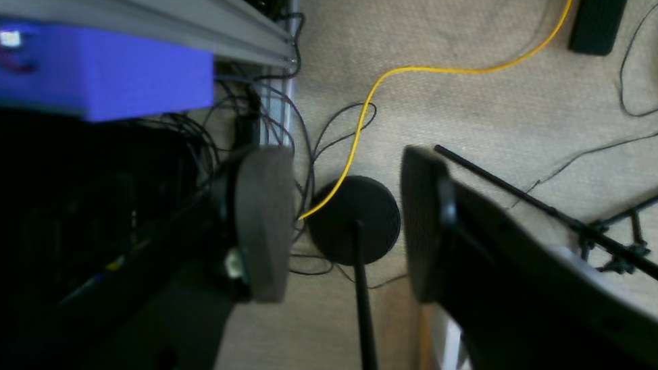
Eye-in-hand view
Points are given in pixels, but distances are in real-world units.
Pixel (411, 368) and pixel (494, 68) are 78.7 cm apart.
Along the camera's viewing axis, pixel (565, 247) is 87.1 cm out.
In the real scene, pixel (565, 247) and pixel (594, 131) are separated by 28.1 cm, point to point.
In the real scene, pixel (445, 44) and pixel (599, 155) are separated by 43.8 cm, point to point.
Pixel (494, 68) is at a depth of 77.4 cm.
